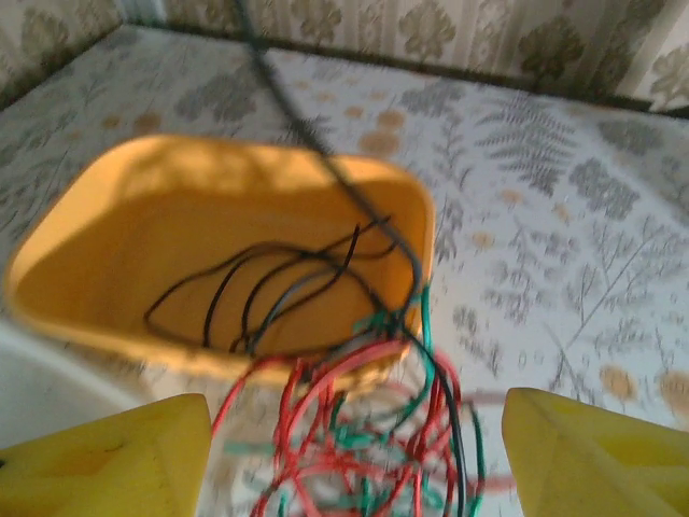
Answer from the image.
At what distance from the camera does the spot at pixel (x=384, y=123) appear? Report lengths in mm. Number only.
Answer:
422
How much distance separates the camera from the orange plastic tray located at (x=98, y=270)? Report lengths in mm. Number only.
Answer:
298
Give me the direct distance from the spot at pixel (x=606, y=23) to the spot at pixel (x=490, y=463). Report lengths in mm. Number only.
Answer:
447
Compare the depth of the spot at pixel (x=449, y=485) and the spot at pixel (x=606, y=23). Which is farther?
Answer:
spot at pixel (x=606, y=23)
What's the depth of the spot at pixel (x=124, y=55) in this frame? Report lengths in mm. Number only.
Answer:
506
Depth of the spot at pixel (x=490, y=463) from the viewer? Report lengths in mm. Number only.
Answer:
236
